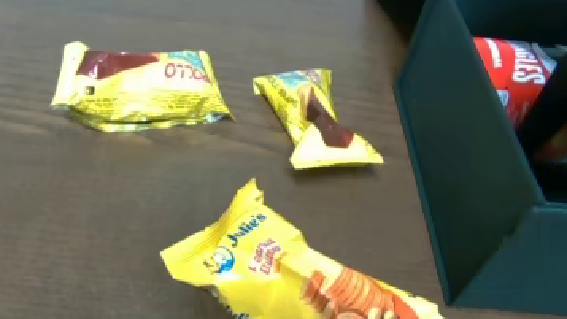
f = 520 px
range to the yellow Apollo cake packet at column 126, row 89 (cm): 29.9
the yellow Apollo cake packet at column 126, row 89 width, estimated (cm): 4.6
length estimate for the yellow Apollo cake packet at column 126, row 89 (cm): 9.7
